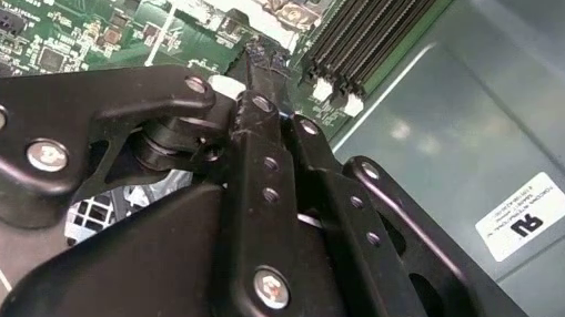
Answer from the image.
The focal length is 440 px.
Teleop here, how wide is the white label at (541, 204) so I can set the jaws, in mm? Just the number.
15
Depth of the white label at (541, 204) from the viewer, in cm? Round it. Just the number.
14
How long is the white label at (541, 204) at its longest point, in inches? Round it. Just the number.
1
